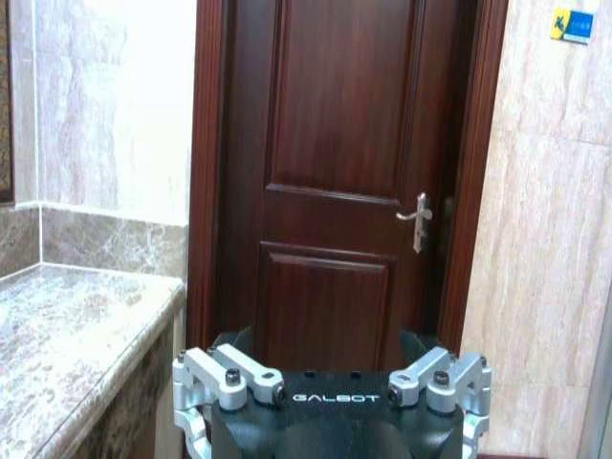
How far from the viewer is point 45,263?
828mm

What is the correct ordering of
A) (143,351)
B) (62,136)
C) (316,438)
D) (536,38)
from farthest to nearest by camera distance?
(536,38) > (62,136) > (143,351) > (316,438)

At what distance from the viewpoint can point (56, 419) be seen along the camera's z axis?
0.405 m

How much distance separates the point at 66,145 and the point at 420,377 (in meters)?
1.000

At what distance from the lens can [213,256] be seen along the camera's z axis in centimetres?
87.5

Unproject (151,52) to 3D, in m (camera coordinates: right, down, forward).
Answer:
(-0.422, -0.358, 0.813)

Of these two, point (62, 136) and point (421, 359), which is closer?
point (421, 359)

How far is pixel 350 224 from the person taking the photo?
992 mm

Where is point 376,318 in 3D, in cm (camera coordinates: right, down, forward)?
(22.0, 21.7, 104.1)

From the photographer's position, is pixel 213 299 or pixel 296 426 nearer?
pixel 296 426

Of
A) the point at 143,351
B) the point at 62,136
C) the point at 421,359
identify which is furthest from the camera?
the point at 62,136

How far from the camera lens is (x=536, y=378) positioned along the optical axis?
3.324 ft

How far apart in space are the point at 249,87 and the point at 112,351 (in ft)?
2.066

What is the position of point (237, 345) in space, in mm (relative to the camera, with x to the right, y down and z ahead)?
(-37, 42, 155)

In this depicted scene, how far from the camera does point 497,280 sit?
3.155 ft

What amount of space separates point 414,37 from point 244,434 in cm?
103.9

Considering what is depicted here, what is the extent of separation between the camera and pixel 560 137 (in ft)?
3.056

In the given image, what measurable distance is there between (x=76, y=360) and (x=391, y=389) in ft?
1.957

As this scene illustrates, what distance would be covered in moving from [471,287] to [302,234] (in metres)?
0.540

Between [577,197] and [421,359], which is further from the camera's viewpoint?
[577,197]

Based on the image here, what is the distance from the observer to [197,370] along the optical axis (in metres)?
0.138

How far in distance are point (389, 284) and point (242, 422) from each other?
960 mm

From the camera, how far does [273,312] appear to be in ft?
3.292
